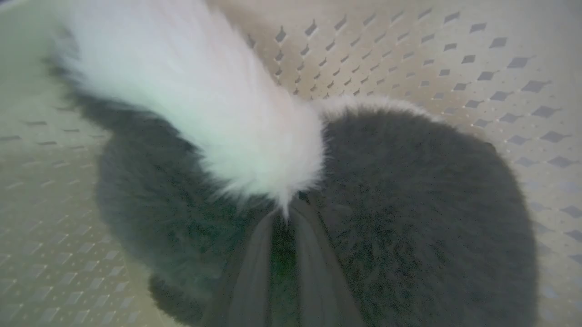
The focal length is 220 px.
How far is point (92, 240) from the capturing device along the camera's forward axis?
0.14 metres

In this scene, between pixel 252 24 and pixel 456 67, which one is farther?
pixel 456 67

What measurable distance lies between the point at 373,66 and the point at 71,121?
0.16m

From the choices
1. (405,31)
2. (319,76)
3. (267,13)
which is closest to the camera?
(267,13)

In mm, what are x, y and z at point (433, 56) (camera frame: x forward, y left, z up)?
(117, -78, 55)

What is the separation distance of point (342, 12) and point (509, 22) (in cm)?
7.2

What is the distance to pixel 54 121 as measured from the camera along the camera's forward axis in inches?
3.98

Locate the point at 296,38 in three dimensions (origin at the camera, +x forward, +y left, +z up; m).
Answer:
(0.099, -0.004, 0.053)

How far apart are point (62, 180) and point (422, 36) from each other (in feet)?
0.68

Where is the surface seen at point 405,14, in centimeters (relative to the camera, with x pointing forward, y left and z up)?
(9.4, -5.1, 6.2)

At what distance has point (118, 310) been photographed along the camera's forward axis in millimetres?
148

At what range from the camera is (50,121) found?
0.10 meters

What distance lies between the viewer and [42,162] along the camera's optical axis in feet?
0.36

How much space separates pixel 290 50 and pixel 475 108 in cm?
11.4

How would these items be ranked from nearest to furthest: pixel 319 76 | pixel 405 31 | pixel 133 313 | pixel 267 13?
pixel 267 13 → pixel 405 31 → pixel 319 76 → pixel 133 313

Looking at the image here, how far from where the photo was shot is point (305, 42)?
0.336 ft

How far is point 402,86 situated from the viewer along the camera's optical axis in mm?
142

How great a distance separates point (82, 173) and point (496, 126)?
244 millimetres

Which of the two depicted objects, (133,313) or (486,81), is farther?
(133,313)

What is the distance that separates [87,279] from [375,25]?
219 millimetres

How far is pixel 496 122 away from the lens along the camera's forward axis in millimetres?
121

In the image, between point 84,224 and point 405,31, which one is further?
point 84,224

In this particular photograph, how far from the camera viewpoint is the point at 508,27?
8.9cm
